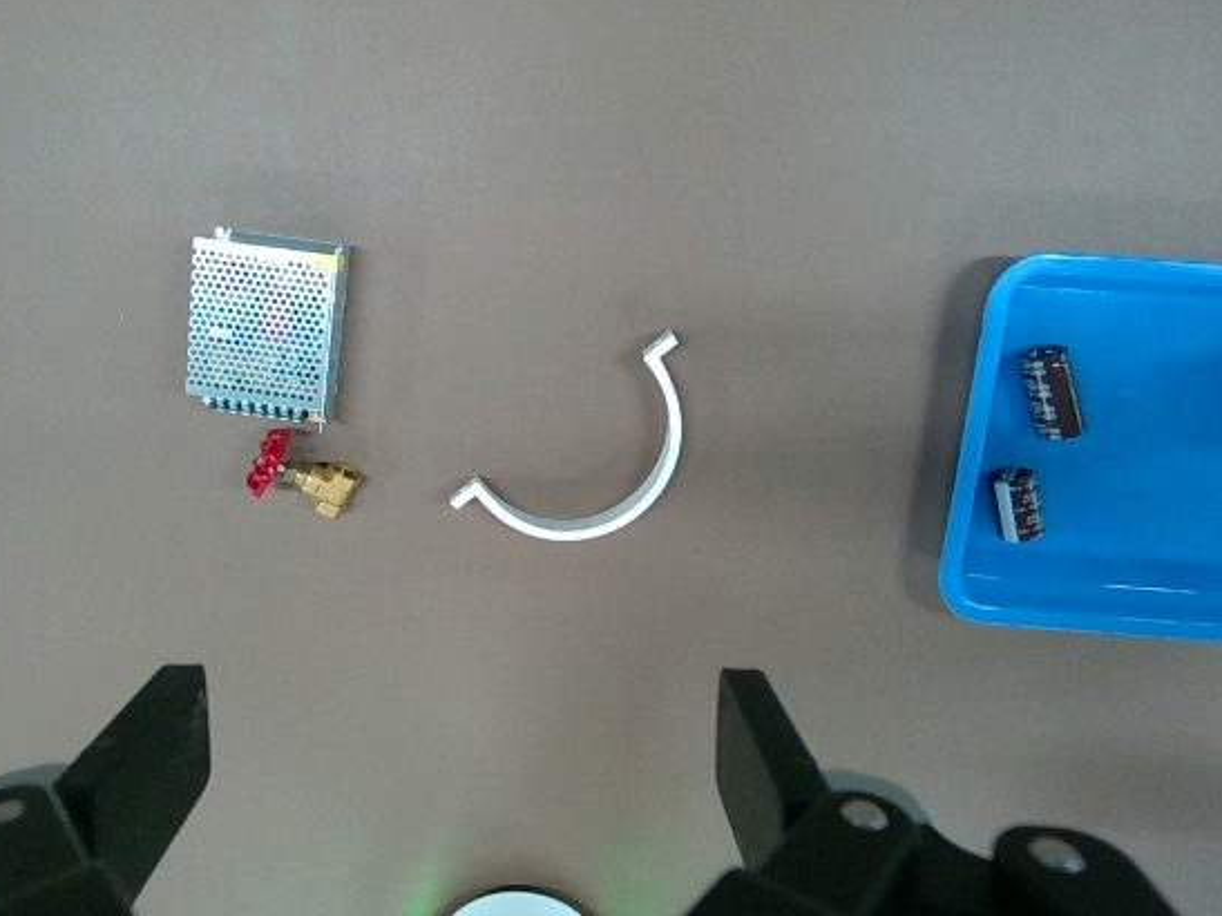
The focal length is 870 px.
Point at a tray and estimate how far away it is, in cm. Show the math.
Position in the image: (1138, 514)
Edge pixels: (1080, 631), (1098, 258)
Size in the image = √((1098 - 1080)² + (631 - 258)²) = 373 px
True size ≈ 26.6 cm
Depth = focal length × true size / size in the image = 870 × 26.6 / 373 = 62.0 cm
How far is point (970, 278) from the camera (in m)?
0.60
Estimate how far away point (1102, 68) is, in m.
0.57
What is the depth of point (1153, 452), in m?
0.62
